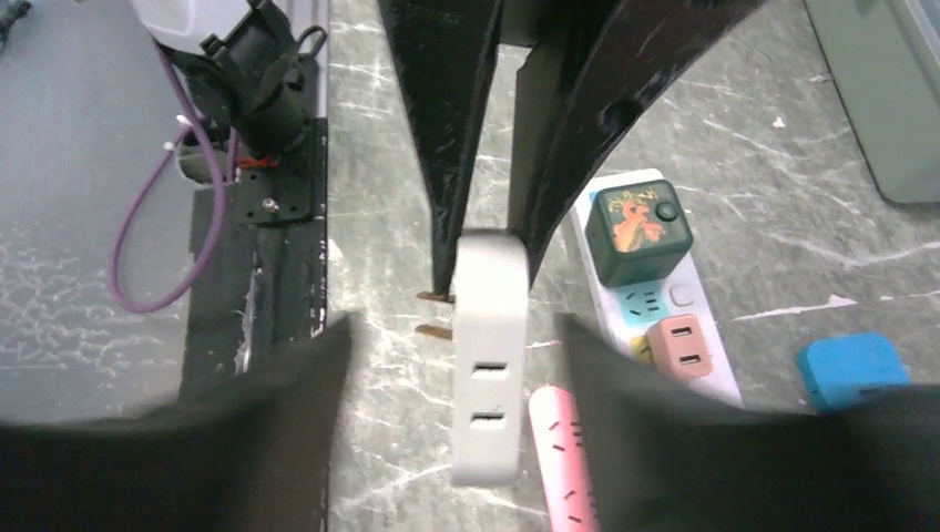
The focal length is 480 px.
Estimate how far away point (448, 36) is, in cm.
8.1
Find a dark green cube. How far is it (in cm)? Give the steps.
Location: (637, 229)
Edges: (588, 242), (687, 223)
Size in pixels = sqrt((687 - 588)**2 + (242 - 223)**2) = 101 px
Physical size ~ 6.9 cm
Depth = focal length * physical size / size in pixels = 480 * 6.9 / 101 = 32.8 cm
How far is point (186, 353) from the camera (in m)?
0.40
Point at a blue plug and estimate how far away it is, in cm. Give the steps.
Location: (850, 366)
Edges: (805, 384), (894, 350)
Size in pixels = sqrt((894 - 805)**2 + (384 - 350)**2) = 95 px
Physical size ~ 7.0 cm
Depth = focal length * physical size / size in pixels = 480 * 7.0 / 95 = 35.4 cm
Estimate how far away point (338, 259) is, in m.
0.43
